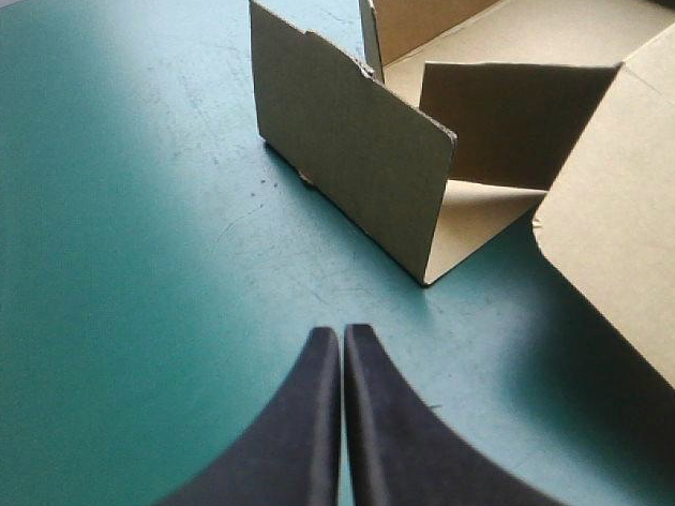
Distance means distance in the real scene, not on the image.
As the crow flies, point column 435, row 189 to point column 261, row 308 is 12.0cm.
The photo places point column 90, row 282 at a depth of 32.9cm.
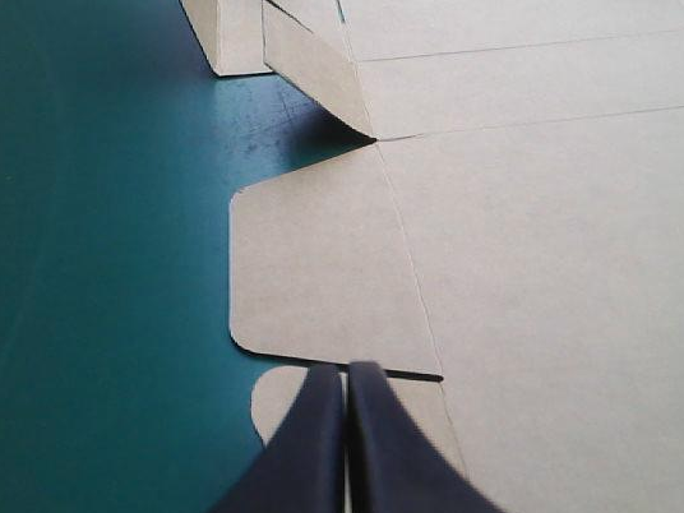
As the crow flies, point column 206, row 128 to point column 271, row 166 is 6.4cm.
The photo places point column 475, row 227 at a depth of 35.9cm.
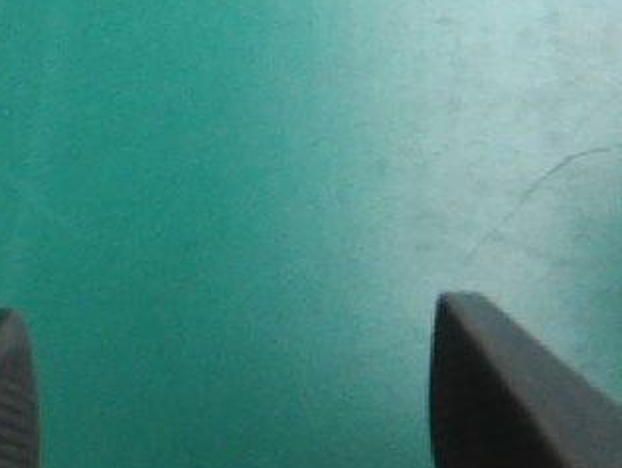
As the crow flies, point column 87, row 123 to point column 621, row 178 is 14.4cm.
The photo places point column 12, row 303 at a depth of 26.7cm.
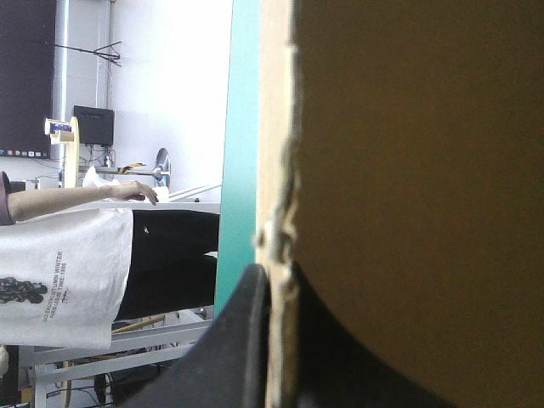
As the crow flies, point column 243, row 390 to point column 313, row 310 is 3.0cm.
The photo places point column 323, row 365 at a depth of 6.9cm.
